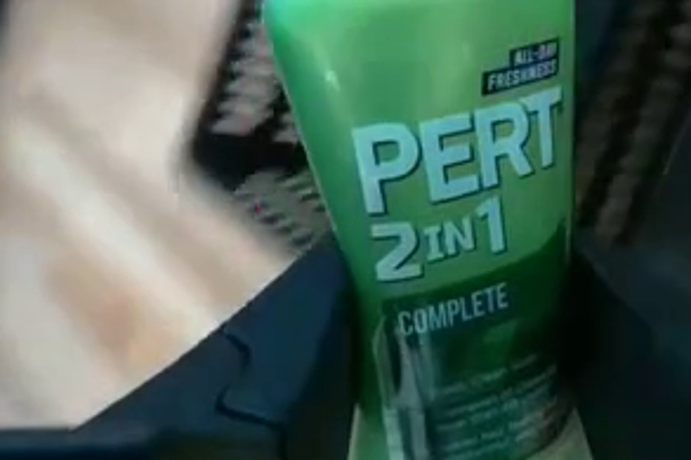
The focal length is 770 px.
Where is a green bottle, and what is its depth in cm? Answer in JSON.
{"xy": [418, 27], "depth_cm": 7.9}
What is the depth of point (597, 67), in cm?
17.6
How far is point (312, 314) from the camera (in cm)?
7.9
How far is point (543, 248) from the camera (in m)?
0.09
